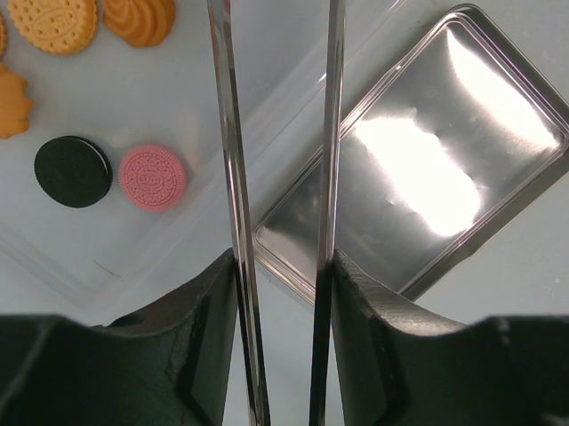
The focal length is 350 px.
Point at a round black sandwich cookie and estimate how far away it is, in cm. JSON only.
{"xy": [74, 172], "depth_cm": 22.2}
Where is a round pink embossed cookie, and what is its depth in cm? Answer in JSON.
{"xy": [153, 181], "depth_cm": 22.6}
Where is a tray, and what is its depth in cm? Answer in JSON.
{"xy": [455, 141], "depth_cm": 21.2}
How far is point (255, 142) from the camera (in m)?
0.221
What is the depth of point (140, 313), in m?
0.082
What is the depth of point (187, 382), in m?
0.072
